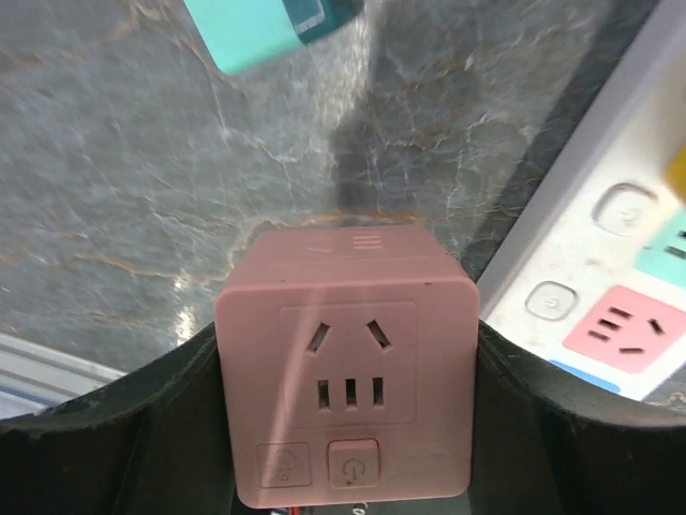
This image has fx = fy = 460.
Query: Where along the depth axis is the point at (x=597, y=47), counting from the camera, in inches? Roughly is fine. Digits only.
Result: 6
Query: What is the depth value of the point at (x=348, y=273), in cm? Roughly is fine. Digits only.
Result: 11
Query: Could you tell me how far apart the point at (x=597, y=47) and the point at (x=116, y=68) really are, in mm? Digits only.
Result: 180
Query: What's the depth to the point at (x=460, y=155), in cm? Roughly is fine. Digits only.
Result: 18
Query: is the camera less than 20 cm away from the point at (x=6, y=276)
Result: No
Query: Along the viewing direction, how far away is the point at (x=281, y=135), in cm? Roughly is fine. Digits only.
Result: 19
